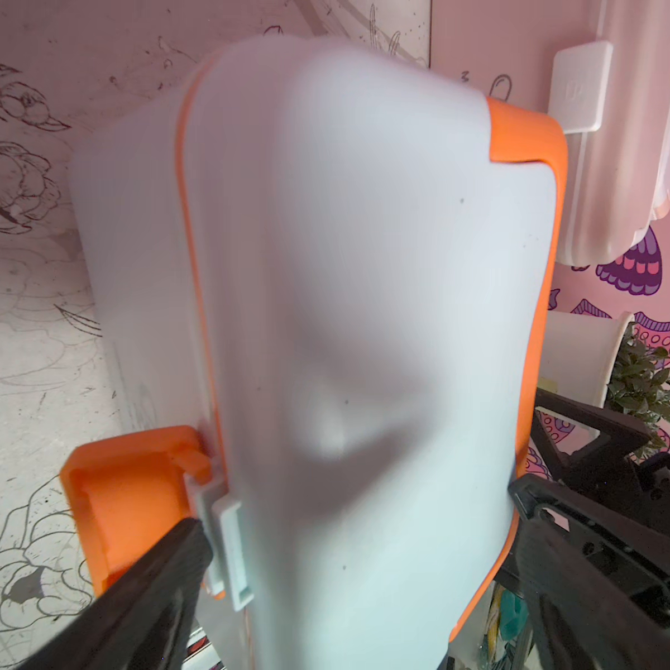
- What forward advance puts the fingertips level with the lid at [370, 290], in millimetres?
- 10 mm
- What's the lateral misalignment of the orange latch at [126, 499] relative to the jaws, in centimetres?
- left by 5.7 cm
